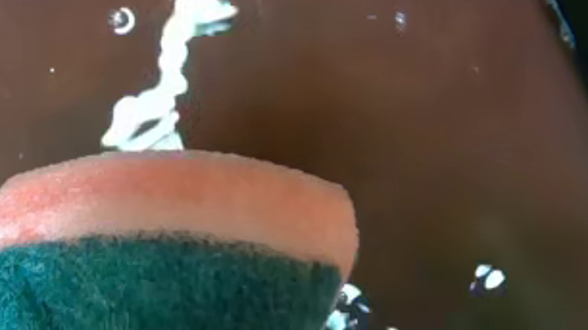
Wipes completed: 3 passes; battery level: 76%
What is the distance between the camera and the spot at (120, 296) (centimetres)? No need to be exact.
about 8 cm
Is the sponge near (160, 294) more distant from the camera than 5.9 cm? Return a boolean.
true
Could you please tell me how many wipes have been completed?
3 passes
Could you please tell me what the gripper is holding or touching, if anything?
It appears to be holding a two-layered sponge with a dark green side and an orange-pink side.
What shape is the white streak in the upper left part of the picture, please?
It is a narrow, wavy, irregular line.
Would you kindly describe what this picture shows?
A green and orange-pink sponge is seen close up over a shiny brown surface with a wavy white streak and a few small bright spots on it.
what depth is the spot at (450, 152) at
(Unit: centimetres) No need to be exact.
about 18 cm
